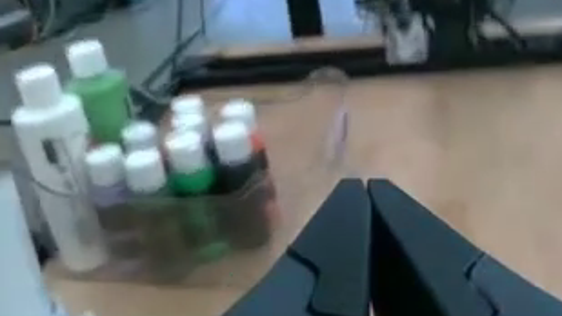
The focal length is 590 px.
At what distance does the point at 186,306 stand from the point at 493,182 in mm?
276

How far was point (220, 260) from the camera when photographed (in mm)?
443

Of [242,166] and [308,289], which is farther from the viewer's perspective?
[242,166]

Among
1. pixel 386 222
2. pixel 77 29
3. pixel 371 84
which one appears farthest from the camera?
pixel 77 29

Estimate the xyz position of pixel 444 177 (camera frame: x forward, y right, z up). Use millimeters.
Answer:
(529, 148, -17)

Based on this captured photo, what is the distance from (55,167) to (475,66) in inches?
20.34

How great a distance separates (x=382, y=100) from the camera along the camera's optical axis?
689mm

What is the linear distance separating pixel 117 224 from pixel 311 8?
0.867m

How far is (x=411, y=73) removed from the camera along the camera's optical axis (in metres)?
0.739

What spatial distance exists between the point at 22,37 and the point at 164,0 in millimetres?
1049

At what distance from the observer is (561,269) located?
408mm

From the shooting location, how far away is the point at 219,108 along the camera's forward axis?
0.740 meters

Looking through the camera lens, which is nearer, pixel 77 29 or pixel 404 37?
pixel 404 37

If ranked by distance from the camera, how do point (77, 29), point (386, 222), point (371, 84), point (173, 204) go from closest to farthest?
point (386, 222)
point (173, 204)
point (371, 84)
point (77, 29)

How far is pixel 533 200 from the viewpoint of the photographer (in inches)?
18.87

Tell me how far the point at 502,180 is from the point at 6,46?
431.5 cm

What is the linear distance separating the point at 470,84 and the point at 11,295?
575mm

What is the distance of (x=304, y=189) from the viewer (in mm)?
539

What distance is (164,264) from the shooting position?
17.93 inches

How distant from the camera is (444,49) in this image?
741 mm

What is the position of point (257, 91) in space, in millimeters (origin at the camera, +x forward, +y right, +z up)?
(766, -30, 88)

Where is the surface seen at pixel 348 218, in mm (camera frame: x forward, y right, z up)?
(87, 10, -9)

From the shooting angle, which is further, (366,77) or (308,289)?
(366,77)
